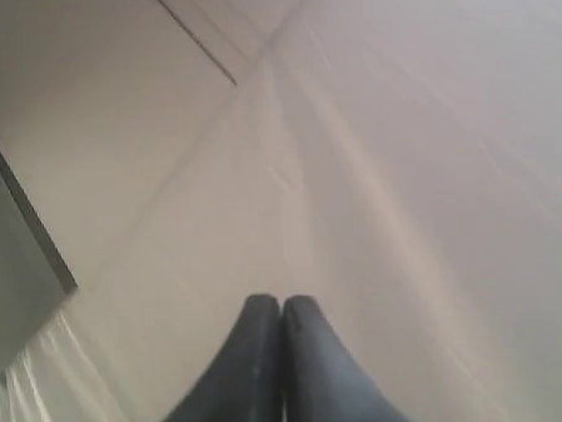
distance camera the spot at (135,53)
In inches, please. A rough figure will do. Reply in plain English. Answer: The range from the camera to the spot at (135,53) is 23 in.
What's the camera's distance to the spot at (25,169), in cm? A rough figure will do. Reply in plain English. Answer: Along the camera's viewing axis, the spot at (25,169) is 61 cm out.
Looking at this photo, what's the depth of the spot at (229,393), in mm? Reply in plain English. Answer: The spot at (229,393) appears at a camera distance of 81 mm.
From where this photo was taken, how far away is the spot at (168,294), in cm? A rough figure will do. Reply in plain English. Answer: From where the picture was taken, the spot at (168,294) is about 47 cm away.
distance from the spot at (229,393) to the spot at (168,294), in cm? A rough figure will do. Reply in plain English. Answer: The actual distance between the spot at (229,393) and the spot at (168,294) is close to 40 cm.
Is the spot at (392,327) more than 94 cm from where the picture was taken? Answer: No.
